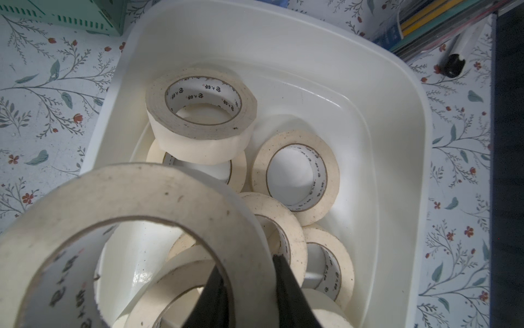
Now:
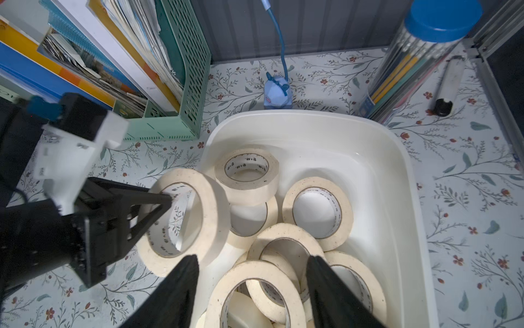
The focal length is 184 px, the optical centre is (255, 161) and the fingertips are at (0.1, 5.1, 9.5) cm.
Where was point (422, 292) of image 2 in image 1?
[407, 282]
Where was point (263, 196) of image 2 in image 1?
[229, 152]
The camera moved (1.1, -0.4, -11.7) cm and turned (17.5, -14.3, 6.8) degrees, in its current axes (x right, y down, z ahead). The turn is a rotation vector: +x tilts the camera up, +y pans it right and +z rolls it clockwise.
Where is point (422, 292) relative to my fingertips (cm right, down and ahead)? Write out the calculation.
Same point in image 1: (407, 282)
Lens distortion: small
Corrected for the turn = (407, 282) rotated by (-17.5, 14.3, -6.8) degrees = (637, 430)
Parallax in x = 637 - 422 = 215 px
Pixels from centre = 637 - 255 = 382 px
Depth = (focal length × move right - pixels from centre × move ahead) / parallax = (184 × 1.1 - 382 × (-11.7)) / 215 = (202.4 - (-4469.4)) / 215 = 4671.8 / 215 = 21.7 cm
Right of the camera ≈ 19.9 cm
Down from the camera ≈ 14.4 cm
Offset = (right, down, depth) - fingertips = (19.9, 14.4, 21.7) - (0.1, 5.1, 9.5) = (19.8, 9.3, 12.2) cm
Between the fingers? no
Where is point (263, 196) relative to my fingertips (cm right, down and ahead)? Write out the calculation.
Same point in image 1: (229, 152)
Lens distortion: small
Corrected for the turn = (229, 152) rotated by (-17.5, 14.3, -6.8) degrees = (278, 210)
Parallax in x = 278 - 263 = 15 px
Pixels from centre = 278 - 255 = 23 px
Depth = (focal length × move right - pixels from centre × move ahead) / parallax = (184 × 1.1 - 23 × (-11.7)) / 15 = (202.4 - (-269.1)) / 15 = 471.5 / 15 = 31.4 cm
Right of the camera ≈ 1.3 cm
Down from the camera ≈ 5.6 cm
Offset = (right, down, depth) - fingertips = (1.3, 5.6, 31.4) - (0.1, 5.1, 9.5) = (1.2, 0.5, 21.9) cm
Between the fingers? no
